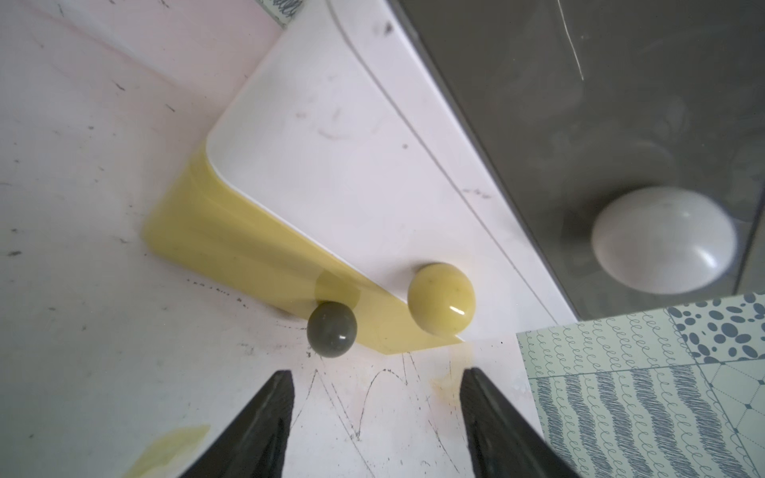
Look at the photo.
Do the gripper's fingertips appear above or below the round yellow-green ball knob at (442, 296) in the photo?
Below
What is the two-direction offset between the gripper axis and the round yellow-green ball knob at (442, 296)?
2.5 cm right, 2.0 cm up
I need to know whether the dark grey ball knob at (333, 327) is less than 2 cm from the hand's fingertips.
No
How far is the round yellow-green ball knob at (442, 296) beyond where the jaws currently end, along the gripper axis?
2.1 cm
